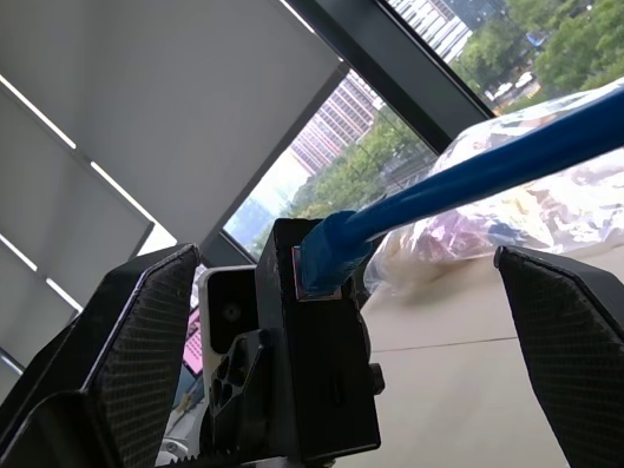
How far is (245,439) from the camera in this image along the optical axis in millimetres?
153

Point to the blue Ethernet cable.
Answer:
(504, 158)

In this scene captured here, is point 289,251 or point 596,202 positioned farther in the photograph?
point 596,202

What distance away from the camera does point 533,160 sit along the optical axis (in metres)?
0.064

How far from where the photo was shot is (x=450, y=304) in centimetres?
52.7

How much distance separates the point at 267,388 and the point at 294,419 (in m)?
0.021

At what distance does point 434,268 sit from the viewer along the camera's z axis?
0.530 metres

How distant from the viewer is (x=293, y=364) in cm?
12.8

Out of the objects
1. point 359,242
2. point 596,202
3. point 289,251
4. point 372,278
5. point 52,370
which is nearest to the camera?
point 52,370

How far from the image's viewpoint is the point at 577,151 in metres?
0.061

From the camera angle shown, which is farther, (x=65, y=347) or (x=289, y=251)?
(x=289, y=251)

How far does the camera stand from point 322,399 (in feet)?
0.417

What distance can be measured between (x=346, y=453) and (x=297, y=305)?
4.2cm

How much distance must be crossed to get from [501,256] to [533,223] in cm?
39.2

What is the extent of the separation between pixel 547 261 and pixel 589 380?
22 mm

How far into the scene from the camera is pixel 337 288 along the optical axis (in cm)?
13.7

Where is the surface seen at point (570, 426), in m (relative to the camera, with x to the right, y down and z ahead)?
(0.043, 0.032, 0.077)

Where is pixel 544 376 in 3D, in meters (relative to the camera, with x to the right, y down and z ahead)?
(0.042, 0.026, 0.085)
